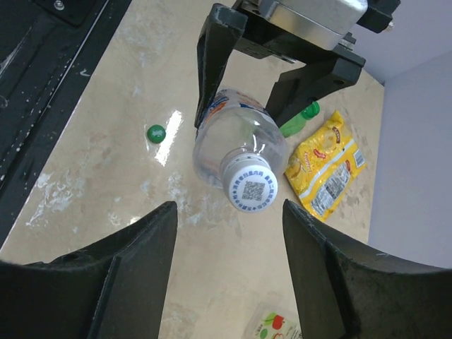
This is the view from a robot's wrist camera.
1. how far till the fingertips are even with the white cap @ (250, 183)
Answer in mm. No need to be exact.
12 mm.
2. Is the green cap @ (156, 133) positioned to the left or right of the gripper in this frame?
Left.
3. Looking at the image, how far left or right of the fingertips is the white cap @ (250, 183)? Answer in mm. No need to be exact.
12 mm right.
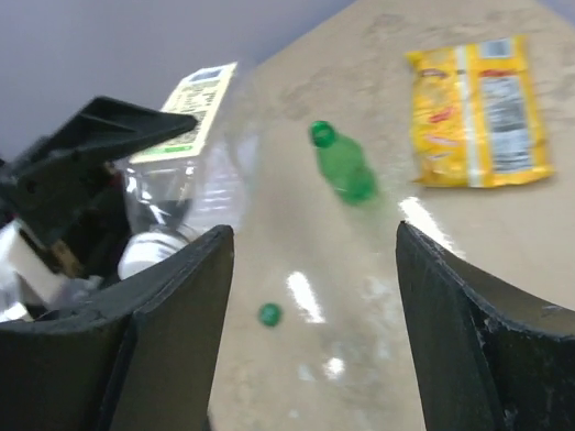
4. how far till the fingertips are even with the white cap
Answer in mm. No need to be exact.
53 mm.
5. Is the white cap positioned to the left or right of the gripper in this frame?
Left.
6. Looking at the image, how far left or right of the fingertips is the green bottle @ (343, 165)? Answer in mm. No need to be exact.
34 mm right.
